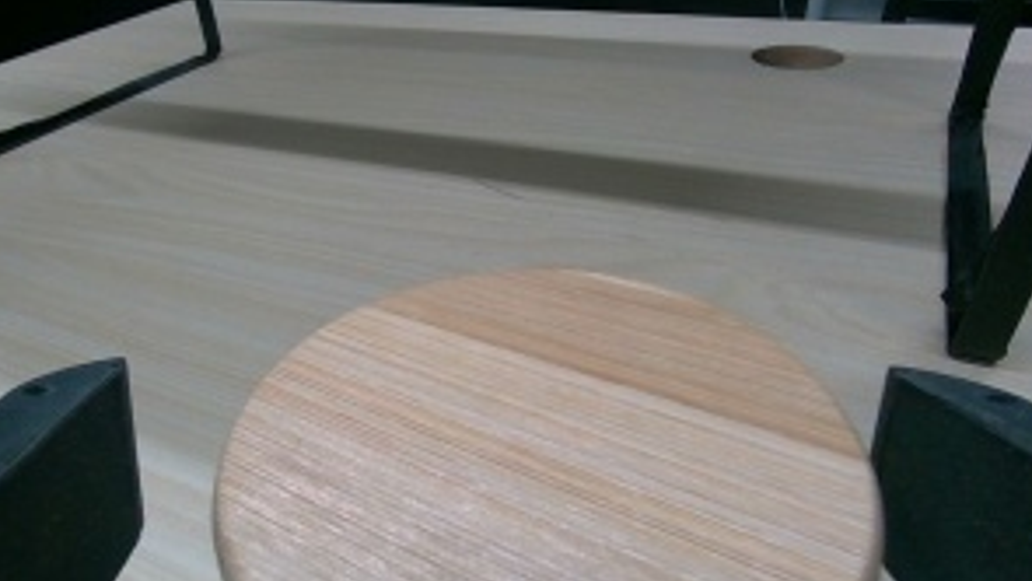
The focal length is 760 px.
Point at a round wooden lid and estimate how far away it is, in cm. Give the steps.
Pixel: (547, 502)
Edges: (215, 511), (876, 511)
Span in pixels = 876 - 215 = 661 px
Physical span ~ 6.3 cm
Distance from the camera = focal length * physical span / span in pixels = 760 * 6.3 / 661 = 7.2 cm
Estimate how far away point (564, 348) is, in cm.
9.3
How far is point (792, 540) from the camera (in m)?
0.07
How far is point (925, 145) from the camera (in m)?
0.33
